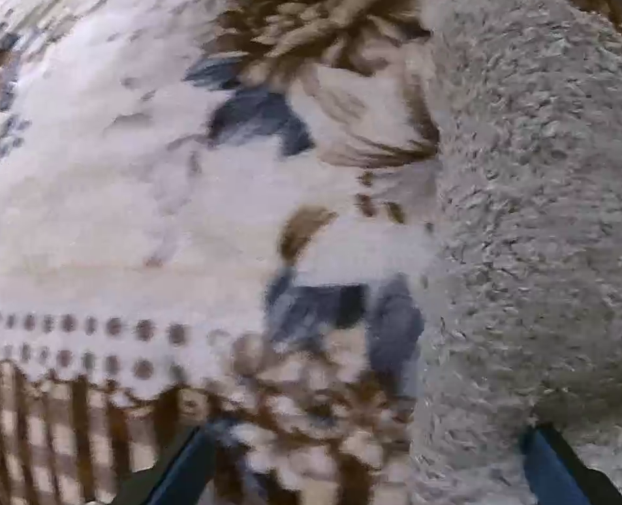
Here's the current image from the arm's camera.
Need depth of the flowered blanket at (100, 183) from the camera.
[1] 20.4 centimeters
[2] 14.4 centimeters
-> 1
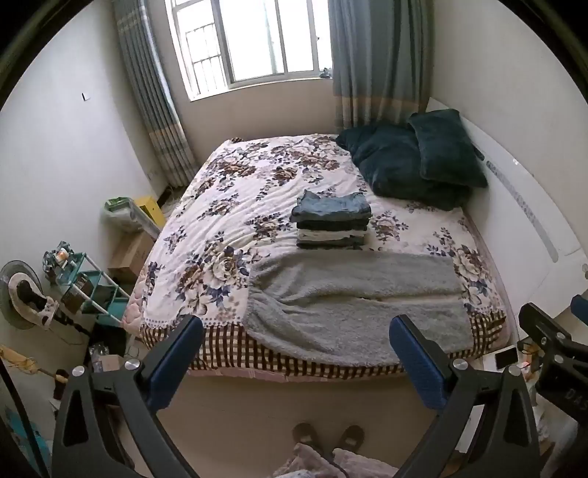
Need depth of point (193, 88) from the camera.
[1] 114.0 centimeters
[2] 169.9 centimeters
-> 2
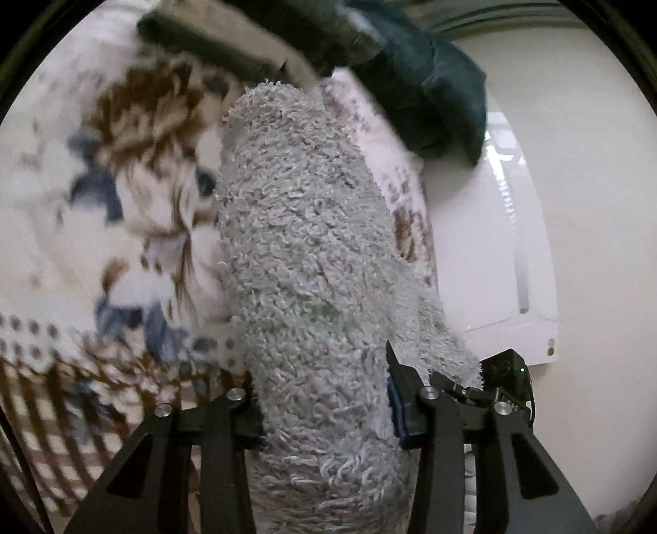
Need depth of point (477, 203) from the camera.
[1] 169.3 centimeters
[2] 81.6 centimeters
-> 2
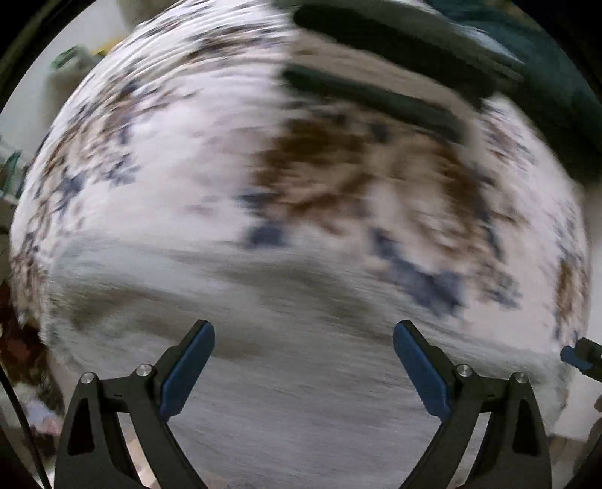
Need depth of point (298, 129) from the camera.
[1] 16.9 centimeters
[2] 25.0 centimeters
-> 2
